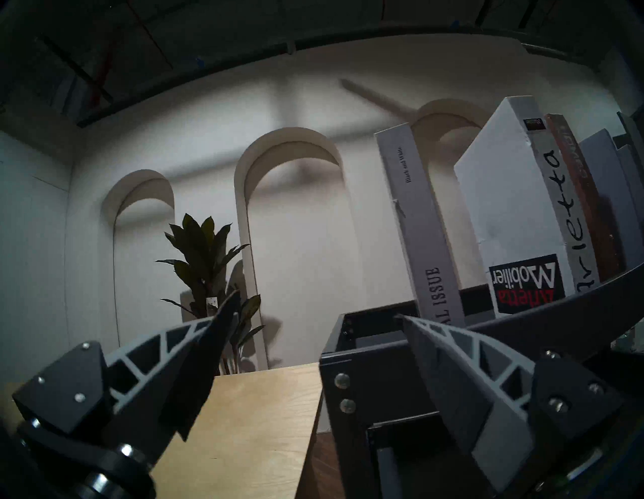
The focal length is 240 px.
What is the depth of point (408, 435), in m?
0.468
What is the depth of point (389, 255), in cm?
155.1
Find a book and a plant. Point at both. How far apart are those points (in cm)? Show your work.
Book: pixel (430, 265), depth ≈ 23.2 cm
Plant: pixel (202, 246), depth ≈ 138.7 cm
Offset in the image plane ≈ 78.3 cm
Depth offset = 138.7 - 23.2 = 115.5 cm
Distance = sqrt(offset in the image plane^2 + depth offset^2) = sqrt(78.3^2 + 115.5^2) = 139.5 cm
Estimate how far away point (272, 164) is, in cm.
195.4
